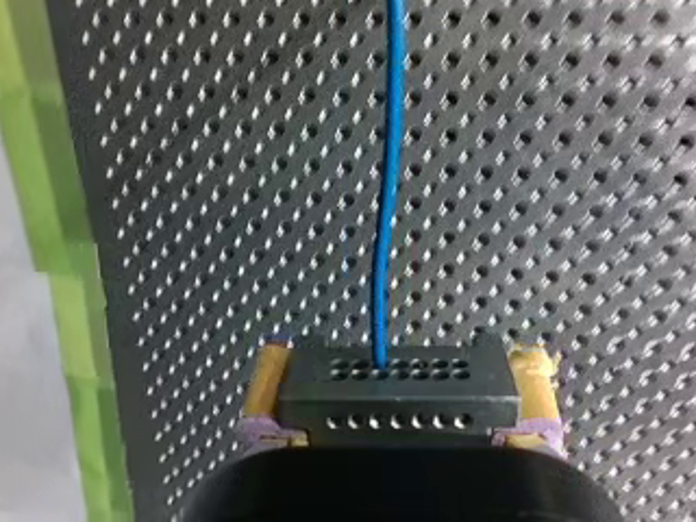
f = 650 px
Operator: Could you figure out which of the surface at x=77, y=155 and the black perforated connector block at x=399, y=392 is farther away?
Robot: surface at x=77, y=155
Operator: Distance of the surface at x=77, y=331 from the lens? (Unit: centimetres) No need to be exact. Number only.
Robot: 48
Operator: Work out how far the surface at x=573, y=259 is from the camera's viewpoint. (Unit: centimetres) No need to be exact. Number only.
Robot: 37
Operator: Based on this photo, what's the distance between the surface at x=651, y=433 and the black perforated connector block at x=399, y=392? (Unit: centimetres) No need to be exact. Number only.
Robot: 34
Operator: I need to know which of the surface at x=651, y=433 and the surface at x=46, y=351 is farther from the camera.
Robot: surface at x=46, y=351
Operator: how far away is the surface at x=77, y=331 from the surface at x=46, y=351
(Unit: centimetres) No need to be exact. Number only.
Robot: 4
